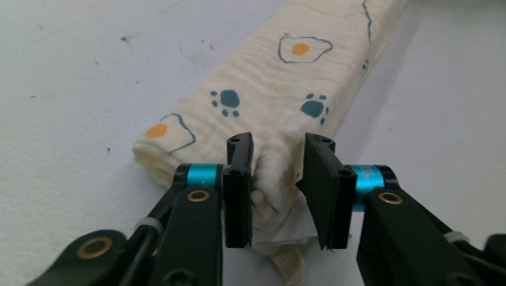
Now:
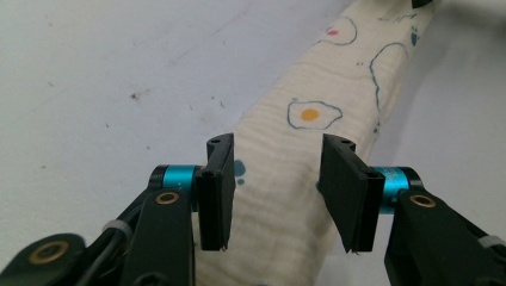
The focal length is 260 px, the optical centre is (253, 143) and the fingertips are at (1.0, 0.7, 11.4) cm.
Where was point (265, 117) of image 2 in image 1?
[257, 49]
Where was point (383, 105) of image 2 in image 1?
[375, 38]
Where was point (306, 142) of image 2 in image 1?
[294, 76]
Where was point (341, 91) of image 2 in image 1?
[333, 26]
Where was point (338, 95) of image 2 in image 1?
[329, 30]
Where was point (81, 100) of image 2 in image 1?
[72, 41]
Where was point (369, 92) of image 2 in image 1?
[361, 25]
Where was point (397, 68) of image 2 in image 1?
[391, 5]
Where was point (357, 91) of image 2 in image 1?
[349, 25]
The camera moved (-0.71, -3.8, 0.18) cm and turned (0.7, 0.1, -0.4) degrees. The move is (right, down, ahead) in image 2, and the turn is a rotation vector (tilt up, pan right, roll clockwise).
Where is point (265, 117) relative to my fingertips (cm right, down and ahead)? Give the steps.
Same point in image 1: (257, 49)
Lens distortion: small
Corrected for the turn = (257, 49) rotated by (-0.7, -0.1, 0.4) degrees = (257, 53)
Shift in y = 53 − 117 = -64 px
Pixels from centre = 53 − 143 = -90 px
Depth = (focal length × move down − pixels from centre × move ahead) ÷ shift = (260 × (-3.8) − (-90) × 0.18) ÷ (-64) = (-988 − (-16.2)) ÷ (-64) = -971.8 ÷ (-64) = 15.2 cm
Right of the camera = (x − centre x) × depth ÷ focal length = (265 − 253) × 15.2 ÷ 260 = 0.7 cm
Down from the camera = (y − centre y) × depth ÷ focal length = (117 − 143) × 15.2 ÷ 260 = -1.5 cm
From the fingertips = (right, down, depth) − fingertips = (0.7, -1.5, 15.2) − (1.0, 0.7, 11.4) = (-0.3, -2.2, 3.8) cm
Is that point where the fingertips would close? no
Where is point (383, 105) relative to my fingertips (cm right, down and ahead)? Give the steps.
Same point in image 1: (375, 38)
Lens distortion: small
Corrected for the turn = (375, 38) rotated by (-0.7, -0.1, 0.4) degrees = (375, 43)
Shift in y = 43 − 105 = -62 px
Pixels from centre = 43 − 143 = -100 px
Depth = (focal length × move down − pixels from centre × move ahead) ÷ shift = (260 × (-3.8) − (-100) × 0.18) ÷ (-62) = (-988 − (-18)) ÷ (-62) = -970 ÷ (-62) = 15.6 cm
Right of the camera = (x − centre x) × depth ÷ focal length = (383 − 253) × 15.6 ÷ 260 = 7.8 cm
Down from the camera = (y − centre y) × depth ÷ focal length = (105 − 143) × 15.6 ÷ 260 = -2.3 cm
From the fingertips = (right, down, depth) − fingertips = (7.8, -2.3, 15.6) − (1.0, 0.7, 11.4) = (6.8, -3.0, 4.2) cm
Is that point where the fingertips would close? no
